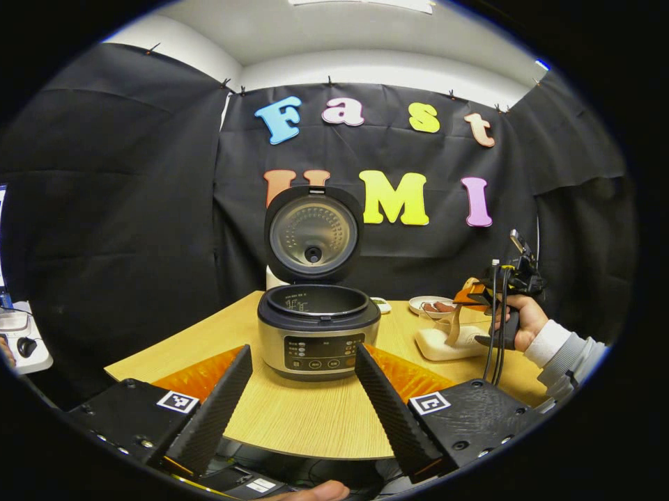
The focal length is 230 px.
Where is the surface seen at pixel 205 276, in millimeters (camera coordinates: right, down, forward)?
(-591, 137, 891)

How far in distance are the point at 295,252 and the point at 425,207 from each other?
726mm

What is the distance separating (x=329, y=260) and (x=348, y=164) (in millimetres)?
669

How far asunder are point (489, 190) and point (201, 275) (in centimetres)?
147.3

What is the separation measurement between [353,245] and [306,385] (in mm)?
344

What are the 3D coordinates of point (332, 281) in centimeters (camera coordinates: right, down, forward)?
(-0.3, 8.2, 51.3)

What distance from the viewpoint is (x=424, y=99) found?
0.894 metres

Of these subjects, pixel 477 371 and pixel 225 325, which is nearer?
pixel 477 371

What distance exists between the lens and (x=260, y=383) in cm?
29.3

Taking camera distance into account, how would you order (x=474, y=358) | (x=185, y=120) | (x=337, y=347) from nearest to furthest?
1. (x=337, y=347)
2. (x=474, y=358)
3. (x=185, y=120)

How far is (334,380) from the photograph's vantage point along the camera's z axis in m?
0.324

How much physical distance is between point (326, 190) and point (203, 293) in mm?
818

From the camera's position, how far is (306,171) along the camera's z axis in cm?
96.5

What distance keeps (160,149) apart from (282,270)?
0.793 metres

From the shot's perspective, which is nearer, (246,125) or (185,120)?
(185,120)

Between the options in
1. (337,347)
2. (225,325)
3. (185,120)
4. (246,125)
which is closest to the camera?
(337,347)

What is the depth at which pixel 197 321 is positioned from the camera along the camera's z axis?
0.835m

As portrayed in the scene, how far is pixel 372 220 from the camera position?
0.965 meters

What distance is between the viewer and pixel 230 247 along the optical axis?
963 mm

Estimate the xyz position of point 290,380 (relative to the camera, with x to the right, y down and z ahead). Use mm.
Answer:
(-69, 253, 315)

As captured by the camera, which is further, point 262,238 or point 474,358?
point 262,238

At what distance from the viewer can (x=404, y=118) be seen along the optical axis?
92.2cm

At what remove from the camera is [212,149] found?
2.829 feet
